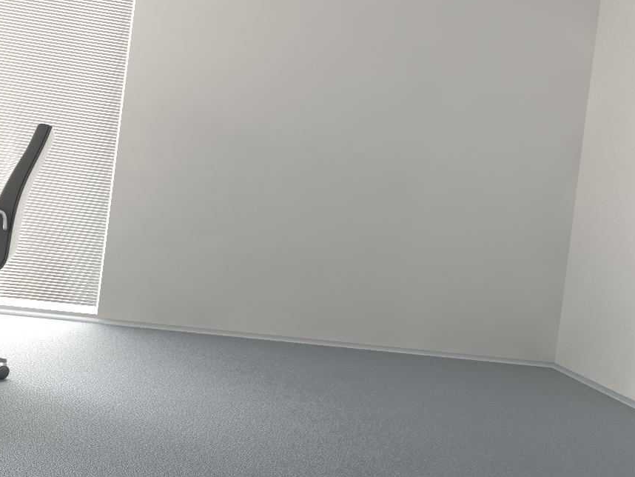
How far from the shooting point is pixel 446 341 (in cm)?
446

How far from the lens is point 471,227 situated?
14.6 feet

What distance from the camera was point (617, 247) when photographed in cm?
396

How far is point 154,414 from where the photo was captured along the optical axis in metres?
2.52

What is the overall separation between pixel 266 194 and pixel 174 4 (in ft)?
4.38

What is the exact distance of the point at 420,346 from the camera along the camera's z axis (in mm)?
4446

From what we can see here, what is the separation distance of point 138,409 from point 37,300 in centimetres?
200

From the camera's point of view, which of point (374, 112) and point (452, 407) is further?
point (374, 112)

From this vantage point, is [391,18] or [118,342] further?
[391,18]

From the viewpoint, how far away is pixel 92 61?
165 inches

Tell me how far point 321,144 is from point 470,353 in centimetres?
175

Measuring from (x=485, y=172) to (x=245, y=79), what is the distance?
68.0 inches

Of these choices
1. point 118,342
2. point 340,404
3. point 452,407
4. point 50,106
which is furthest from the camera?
point 50,106

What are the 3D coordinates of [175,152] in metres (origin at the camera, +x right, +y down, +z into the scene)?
(-0.91, -0.55, 4.21)

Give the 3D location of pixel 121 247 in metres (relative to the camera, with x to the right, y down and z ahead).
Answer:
(-1.24, 0.05, 4.20)

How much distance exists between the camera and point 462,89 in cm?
441

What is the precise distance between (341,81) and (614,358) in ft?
7.92

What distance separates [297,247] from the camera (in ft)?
14.2

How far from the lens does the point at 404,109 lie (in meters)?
4.37

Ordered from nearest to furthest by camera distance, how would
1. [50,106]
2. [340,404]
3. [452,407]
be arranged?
[340,404] → [452,407] → [50,106]

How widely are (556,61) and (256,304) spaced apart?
8.67 ft

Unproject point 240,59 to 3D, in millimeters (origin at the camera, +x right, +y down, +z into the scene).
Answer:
(-494, -1154, 4236)

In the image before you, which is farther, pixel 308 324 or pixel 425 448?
pixel 308 324
